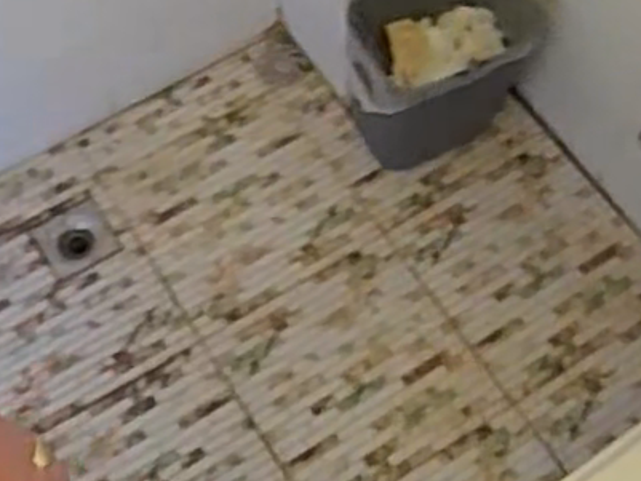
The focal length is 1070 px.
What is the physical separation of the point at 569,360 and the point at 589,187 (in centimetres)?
25.4

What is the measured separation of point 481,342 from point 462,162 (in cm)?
27.3

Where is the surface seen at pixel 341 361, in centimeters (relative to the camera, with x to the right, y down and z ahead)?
(2.7, 15.9, 140.9)

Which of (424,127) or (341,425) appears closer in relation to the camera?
(341,425)

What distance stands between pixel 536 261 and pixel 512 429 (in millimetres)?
242

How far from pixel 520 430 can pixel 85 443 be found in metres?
0.559

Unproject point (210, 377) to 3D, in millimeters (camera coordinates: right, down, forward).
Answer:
(-146, 181, 1416)

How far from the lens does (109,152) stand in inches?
61.75

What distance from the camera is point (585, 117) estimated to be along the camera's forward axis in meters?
1.471

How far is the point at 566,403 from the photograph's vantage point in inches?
55.16

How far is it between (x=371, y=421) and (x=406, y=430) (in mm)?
47

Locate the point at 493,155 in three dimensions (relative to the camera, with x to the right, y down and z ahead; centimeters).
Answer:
(25.0, -12.3, 155.5)

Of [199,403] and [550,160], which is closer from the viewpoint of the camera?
[199,403]

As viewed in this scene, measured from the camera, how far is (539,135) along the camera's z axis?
154.3 centimetres

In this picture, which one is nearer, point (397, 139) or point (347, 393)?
point (347, 393)

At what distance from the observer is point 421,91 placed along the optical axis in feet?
4.420

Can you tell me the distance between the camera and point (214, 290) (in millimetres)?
1477

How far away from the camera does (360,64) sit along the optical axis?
1372mm

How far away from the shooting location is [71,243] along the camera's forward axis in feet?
4.991

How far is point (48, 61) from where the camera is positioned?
1474 mm

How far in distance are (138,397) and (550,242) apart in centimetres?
60.3
